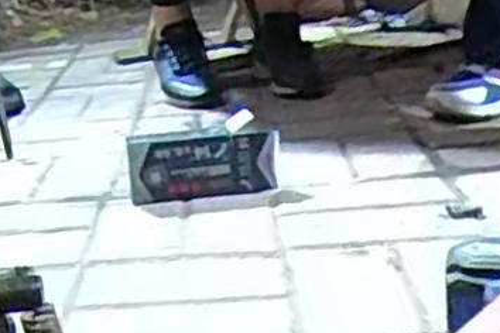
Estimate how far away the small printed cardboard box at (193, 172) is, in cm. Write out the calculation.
Endpoints: (128, 172), (275, 158)
Actual span ~ 17.0 cm
Apparent span = sqrt((275 - 128)**2 + (172 - 158)**2) = 148 px
Focal length ~ 920 px
Depth = focal length * actual span / apparent span = 920 * 17.0 / 148 = 105.7 cm
